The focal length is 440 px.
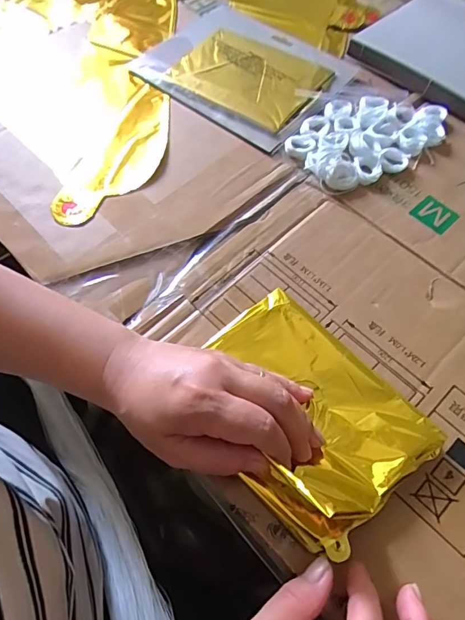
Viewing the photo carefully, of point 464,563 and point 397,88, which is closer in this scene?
point 464,563

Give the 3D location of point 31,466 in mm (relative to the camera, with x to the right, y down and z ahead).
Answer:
(-176, 137, 372)

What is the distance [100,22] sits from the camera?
56.3 centimetres

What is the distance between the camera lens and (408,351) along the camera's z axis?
0.334 meters

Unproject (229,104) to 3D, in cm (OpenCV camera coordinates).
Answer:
(-0.3, -21.1, 45.9)

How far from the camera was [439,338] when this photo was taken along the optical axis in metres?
0.339

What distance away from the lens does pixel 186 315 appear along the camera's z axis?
344 mm

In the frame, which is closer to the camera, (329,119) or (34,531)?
(34,531)

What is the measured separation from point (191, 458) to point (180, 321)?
0.388 ft

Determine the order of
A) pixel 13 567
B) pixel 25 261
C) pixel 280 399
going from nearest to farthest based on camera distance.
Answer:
pixel 280 399 → pixel 13 567 → pixel 25 261

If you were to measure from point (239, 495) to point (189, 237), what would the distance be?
211 mm

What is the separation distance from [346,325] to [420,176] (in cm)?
18.7

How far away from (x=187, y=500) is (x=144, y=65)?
82.3cm

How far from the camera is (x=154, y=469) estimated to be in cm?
94.0

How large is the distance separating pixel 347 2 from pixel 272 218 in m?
0.407

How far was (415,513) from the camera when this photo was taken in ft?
0.909

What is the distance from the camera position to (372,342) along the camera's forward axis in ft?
1.110

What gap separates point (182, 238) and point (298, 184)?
0.127 m

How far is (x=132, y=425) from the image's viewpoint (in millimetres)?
261

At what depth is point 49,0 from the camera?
60.1 centimetres

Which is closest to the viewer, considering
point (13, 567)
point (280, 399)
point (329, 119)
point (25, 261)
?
point (280, 399)

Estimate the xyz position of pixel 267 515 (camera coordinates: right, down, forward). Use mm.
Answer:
(22, 130, 273)

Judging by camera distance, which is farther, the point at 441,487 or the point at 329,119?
the point at 329,119
